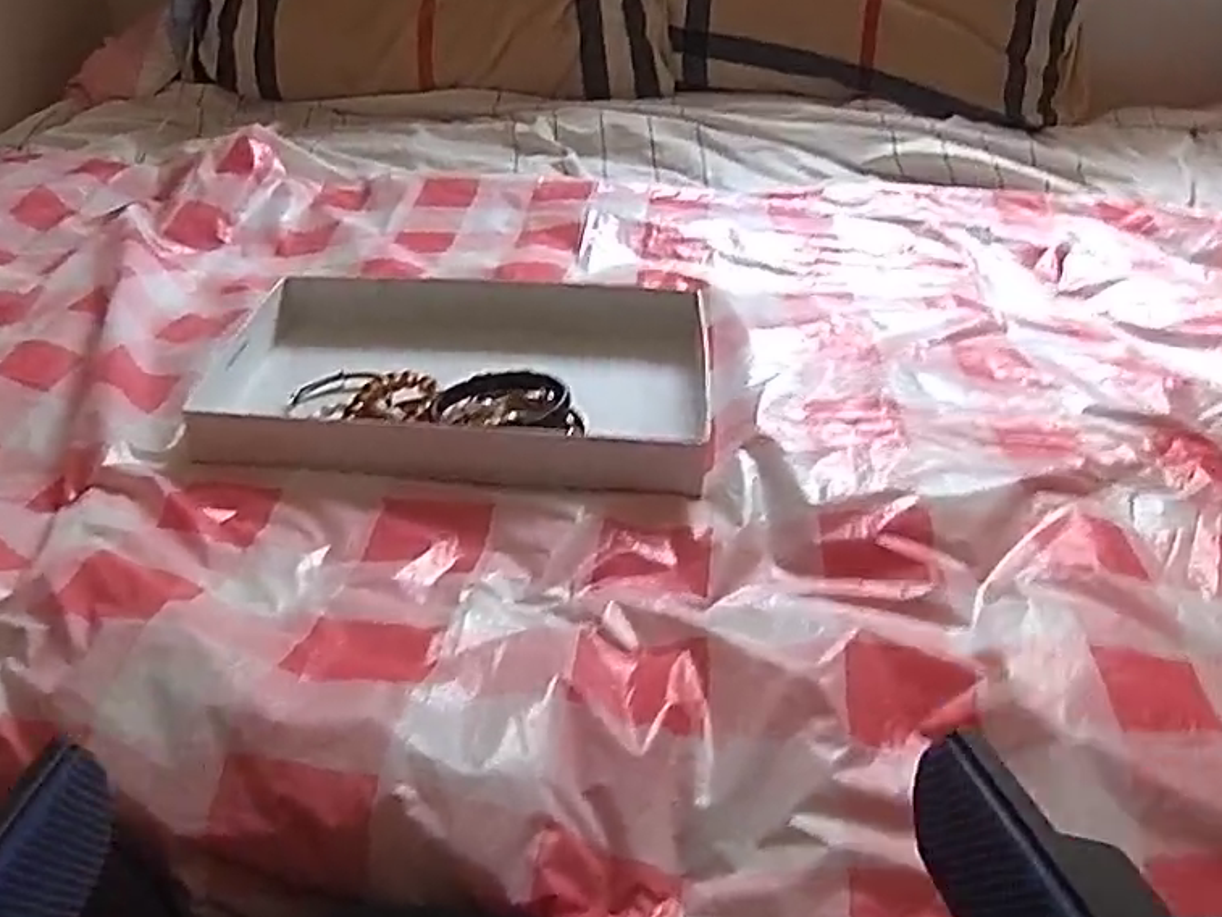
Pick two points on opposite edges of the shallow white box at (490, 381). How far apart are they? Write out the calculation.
Actual size ~ 30.7 cm
Endpoints: (209, 368), (707, 392)
Size in pixels = sqrt((707 - 209)**2 + (392 - 368)**2) = 499 px
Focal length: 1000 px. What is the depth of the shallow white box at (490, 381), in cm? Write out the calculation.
Distance = focal length * actual size / size in pixels = 1000 * 30.7 / 499 = 61.5 cm
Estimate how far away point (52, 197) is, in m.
0.94
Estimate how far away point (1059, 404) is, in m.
0.55
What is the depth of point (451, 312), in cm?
67.0
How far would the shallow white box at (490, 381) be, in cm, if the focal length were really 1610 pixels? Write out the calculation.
Distance = focal length * actual size / size in pixels = 1610 * 30.7 / 499 = 99.1 cm
